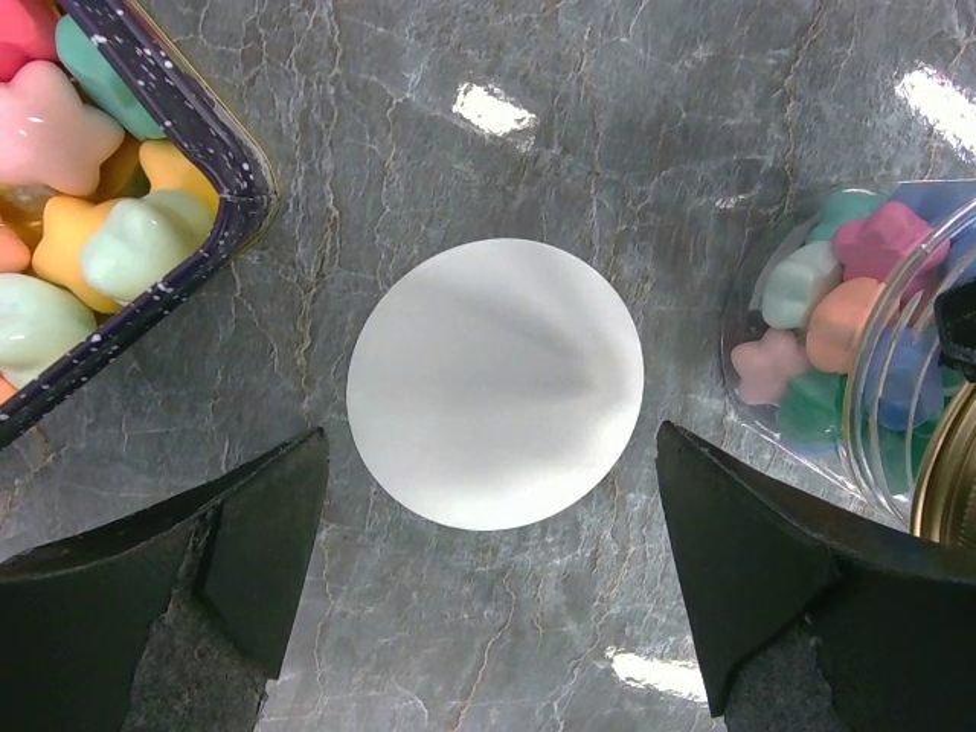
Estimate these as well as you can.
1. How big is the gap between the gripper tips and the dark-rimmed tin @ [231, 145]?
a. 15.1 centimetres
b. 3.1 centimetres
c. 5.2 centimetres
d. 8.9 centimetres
d
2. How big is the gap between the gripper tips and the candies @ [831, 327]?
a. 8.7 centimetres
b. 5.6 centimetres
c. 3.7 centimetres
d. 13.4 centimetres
a
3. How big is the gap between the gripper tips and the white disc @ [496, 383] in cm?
1.7 centimetres.
